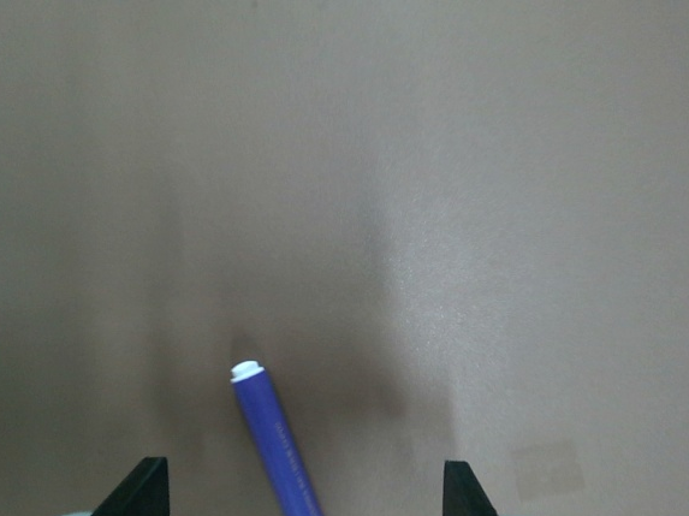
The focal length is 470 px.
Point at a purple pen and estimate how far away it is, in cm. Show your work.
Pixel: (254, 390)
Edge pixels: (270, 478), (303, 465)
Apparent size = √((303 − 270)² + (478 − 465)²) = 35 px
Real size ≈ 1.6 cm
Distance from the camera = focal length × real size ÷ apparent size = 470 × 1.6 ÷ 35 = 21.5 cm
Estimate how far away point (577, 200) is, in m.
0.206
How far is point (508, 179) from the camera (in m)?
0.207
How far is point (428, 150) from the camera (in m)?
0.209
